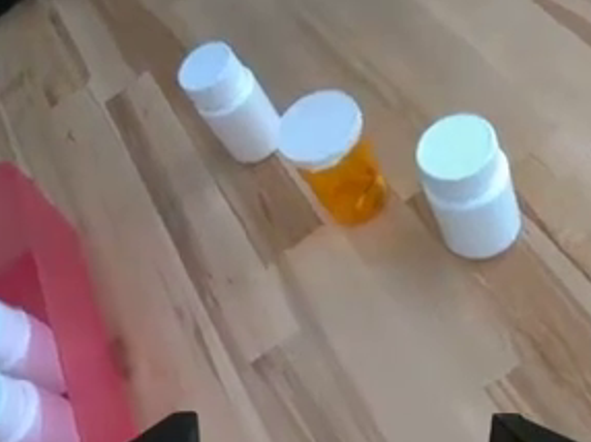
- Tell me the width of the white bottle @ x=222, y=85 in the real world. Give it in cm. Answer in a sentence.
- Measured across, the white bottle @ x=222, y=85 comes to 3.8 cm.
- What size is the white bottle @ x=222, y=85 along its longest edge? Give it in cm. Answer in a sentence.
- Measured end to end, the white bottle @ x=222, y=85 is approximately 7.5 cm.
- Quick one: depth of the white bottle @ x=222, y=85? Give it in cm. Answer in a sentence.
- In camera coordinates, the white bottle @ x=222, y=85 has a depth of 38.2 cm.
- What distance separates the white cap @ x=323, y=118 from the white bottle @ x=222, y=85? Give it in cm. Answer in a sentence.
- A string stretched from the white cap @ x=323, y=118 to the white bottle @ x=222, y=85 would measure 7.6 cm.
